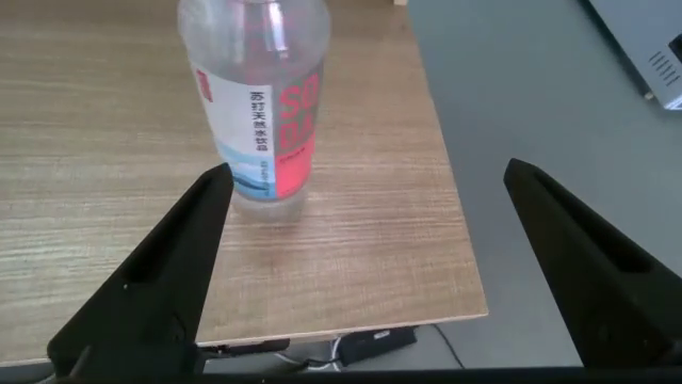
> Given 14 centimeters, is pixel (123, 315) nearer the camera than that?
Yes
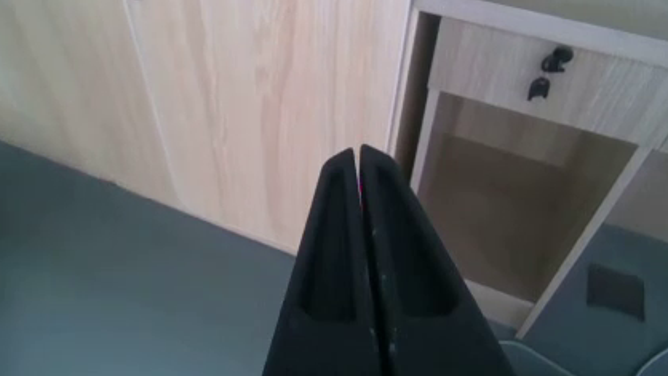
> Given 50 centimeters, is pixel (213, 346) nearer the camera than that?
No
